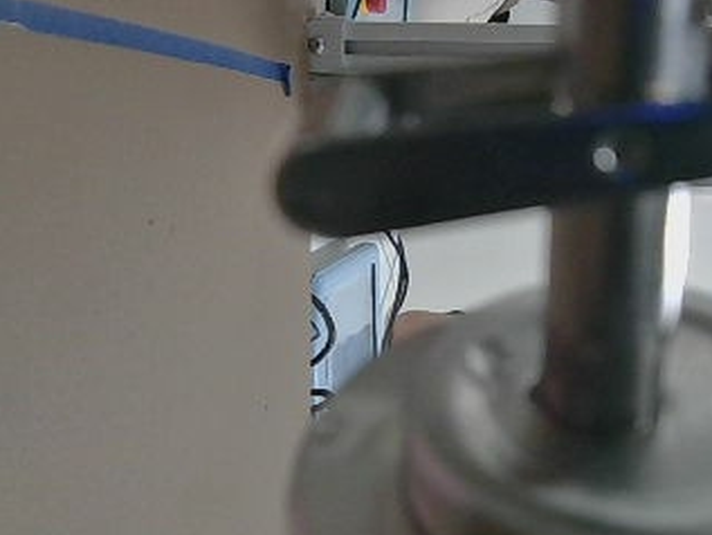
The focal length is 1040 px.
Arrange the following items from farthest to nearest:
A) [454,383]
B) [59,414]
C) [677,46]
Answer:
[59,414] > [454,383] > [677,46]

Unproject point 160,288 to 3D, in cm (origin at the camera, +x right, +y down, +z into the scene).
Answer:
(-8.4, 0.9, 46.0)

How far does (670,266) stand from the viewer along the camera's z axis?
129 millimetres

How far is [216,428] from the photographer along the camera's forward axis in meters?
0.525

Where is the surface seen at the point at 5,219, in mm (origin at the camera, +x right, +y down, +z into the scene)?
(-112, -15, 350)

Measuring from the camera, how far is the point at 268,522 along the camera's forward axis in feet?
1.980

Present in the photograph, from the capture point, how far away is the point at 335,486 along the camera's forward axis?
5.64 inches

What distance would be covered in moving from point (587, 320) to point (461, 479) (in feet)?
0.084

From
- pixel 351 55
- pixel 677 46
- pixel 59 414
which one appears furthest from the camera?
pixel 351 55

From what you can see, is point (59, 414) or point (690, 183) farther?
point (59, 414)

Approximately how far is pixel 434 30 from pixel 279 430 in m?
0.250

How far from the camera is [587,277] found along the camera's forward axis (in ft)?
0.418

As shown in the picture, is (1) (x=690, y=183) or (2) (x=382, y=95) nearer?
(1) (x=690, y=183)

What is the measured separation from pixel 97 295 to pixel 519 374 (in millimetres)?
290

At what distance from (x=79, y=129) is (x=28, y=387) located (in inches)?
3.74

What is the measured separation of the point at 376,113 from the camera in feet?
0.484

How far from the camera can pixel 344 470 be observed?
0.145 meters

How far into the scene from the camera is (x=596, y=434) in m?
0.132

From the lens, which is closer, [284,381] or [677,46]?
[677,46]

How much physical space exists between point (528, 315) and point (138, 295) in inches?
12.21

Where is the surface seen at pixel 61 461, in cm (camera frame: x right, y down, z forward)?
(-10.6, 7.0, 38.7)

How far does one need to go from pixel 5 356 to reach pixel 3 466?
36 mm

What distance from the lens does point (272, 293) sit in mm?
595
